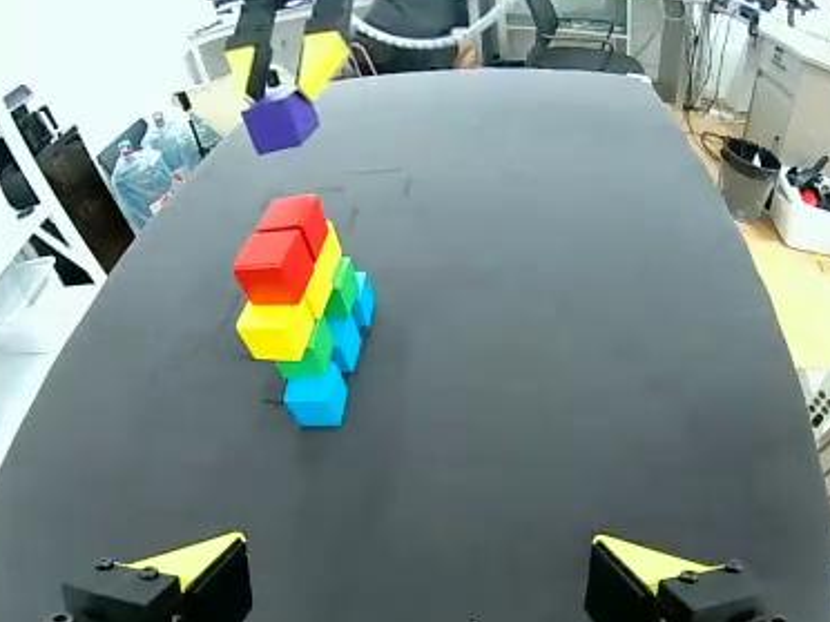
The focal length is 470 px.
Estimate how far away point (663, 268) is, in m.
0.351
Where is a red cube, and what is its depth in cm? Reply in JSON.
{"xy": [273, 270], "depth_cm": 22.9}
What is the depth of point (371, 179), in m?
0.486
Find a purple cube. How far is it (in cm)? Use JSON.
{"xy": [284, 121], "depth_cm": 22.2}
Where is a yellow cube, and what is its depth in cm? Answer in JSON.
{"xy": [273, 333], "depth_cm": 24.4}
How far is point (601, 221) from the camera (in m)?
0.395
